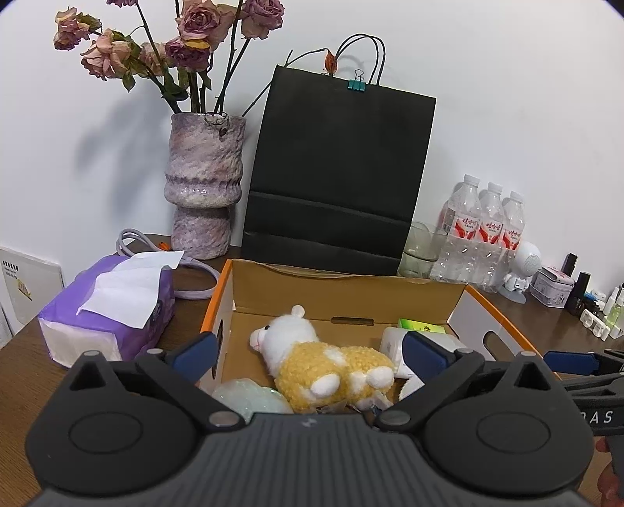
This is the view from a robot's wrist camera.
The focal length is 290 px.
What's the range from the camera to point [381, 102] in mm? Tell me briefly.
It's about 383 mm away.
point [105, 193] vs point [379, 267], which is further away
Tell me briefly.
Point [105, 193] is deeper.
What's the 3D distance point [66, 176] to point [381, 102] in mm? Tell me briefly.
I get 730 mm.
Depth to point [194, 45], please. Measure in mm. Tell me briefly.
It's about 258 mm away.
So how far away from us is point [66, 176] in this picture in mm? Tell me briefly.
It's roughly 514 mm from the lens.
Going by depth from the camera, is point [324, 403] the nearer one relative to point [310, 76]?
yes
